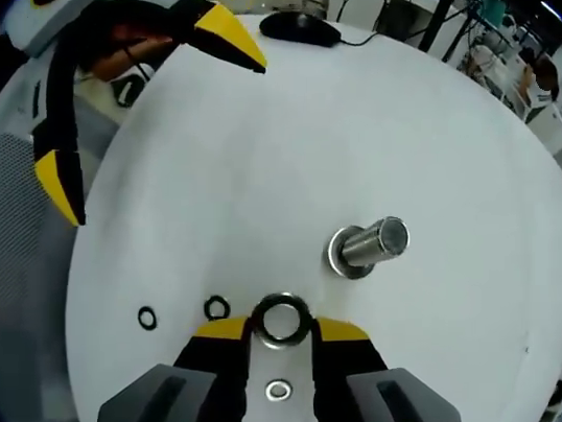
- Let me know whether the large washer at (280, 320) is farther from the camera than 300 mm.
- no
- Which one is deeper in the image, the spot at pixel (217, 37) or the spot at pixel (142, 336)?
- the spot at pixel (142, 336)
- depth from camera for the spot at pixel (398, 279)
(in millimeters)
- approximately 144 mm
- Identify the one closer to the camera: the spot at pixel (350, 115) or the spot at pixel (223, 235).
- the spot at pixel (223, 235)
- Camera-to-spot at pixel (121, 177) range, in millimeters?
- approximately 165 mm
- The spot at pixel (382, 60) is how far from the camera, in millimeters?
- approximately 230 mm
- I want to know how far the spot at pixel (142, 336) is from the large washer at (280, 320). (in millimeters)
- approximately 108 mm
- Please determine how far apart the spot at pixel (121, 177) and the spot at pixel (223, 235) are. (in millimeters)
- approximately 118 mm
